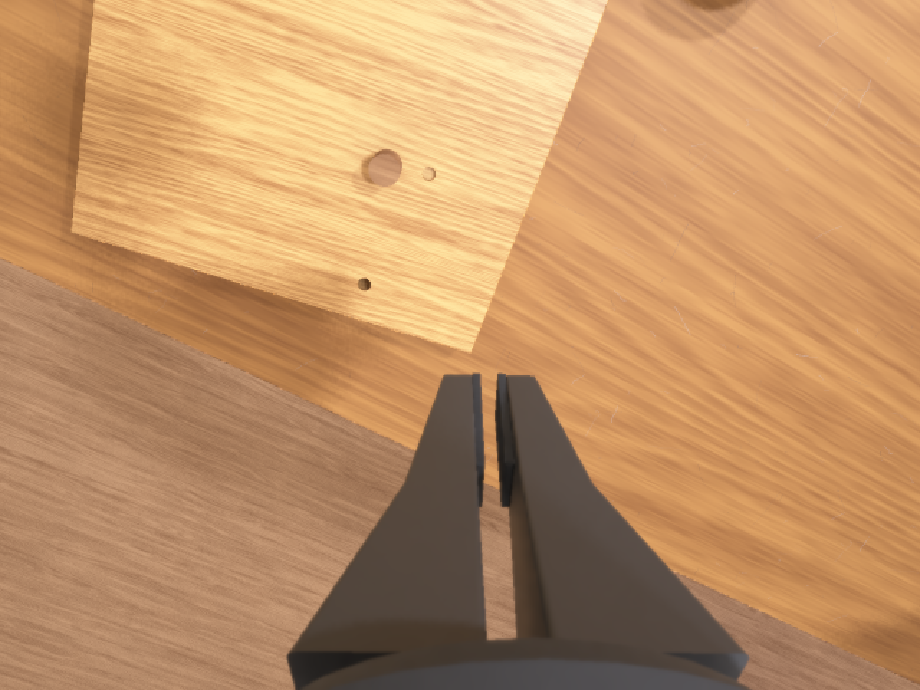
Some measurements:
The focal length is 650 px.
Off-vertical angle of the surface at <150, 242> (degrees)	90 deg
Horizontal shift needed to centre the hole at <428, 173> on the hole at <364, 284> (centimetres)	6.6 cm
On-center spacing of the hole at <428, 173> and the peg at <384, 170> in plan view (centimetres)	2.1 cm
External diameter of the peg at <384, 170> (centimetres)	1.5 cm
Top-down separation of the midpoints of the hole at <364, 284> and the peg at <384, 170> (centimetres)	6.3 cm
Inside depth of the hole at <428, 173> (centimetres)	0.3 cm
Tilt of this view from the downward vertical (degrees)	25 deg
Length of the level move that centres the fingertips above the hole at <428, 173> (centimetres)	2.7 cm
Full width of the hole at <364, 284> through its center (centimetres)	0.7 cm
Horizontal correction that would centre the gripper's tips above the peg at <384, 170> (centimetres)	4.5 cm
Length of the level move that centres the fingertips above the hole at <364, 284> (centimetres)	6.4 cm
